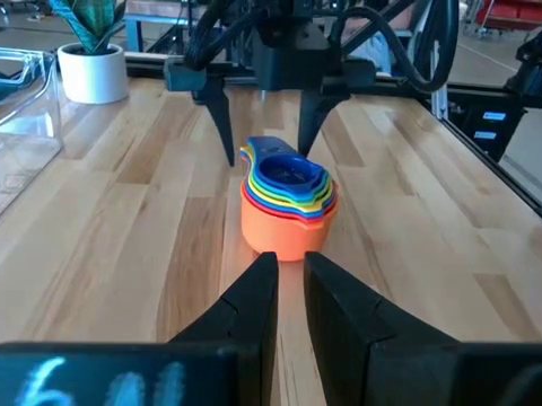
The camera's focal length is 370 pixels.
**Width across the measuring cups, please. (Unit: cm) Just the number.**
8.1

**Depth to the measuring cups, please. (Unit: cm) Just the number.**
28.5

